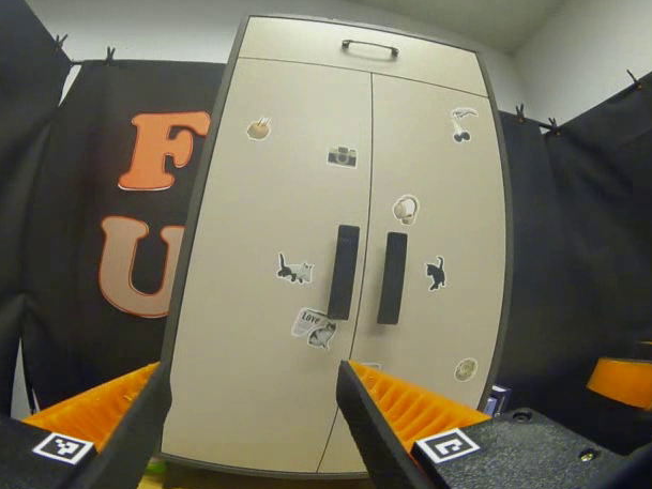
The distance from the camera to the spot at pixel <481, 95> is 56.0 cm.
The distance from the camera to the pale cabinet seen at <266, 237> is 47.2 cm.
The distance from the camera to the spot at pixel <271, 244> is 47.2 cm.
The distance from the camera to the spot at pixel <499, 209> is 52.2 cm.
The distance from the camera to the spot at pixel <201, 190> is 47.2 cm.
The distance from the camera to the spot at pixel <522, 348> is 86.4 cm.
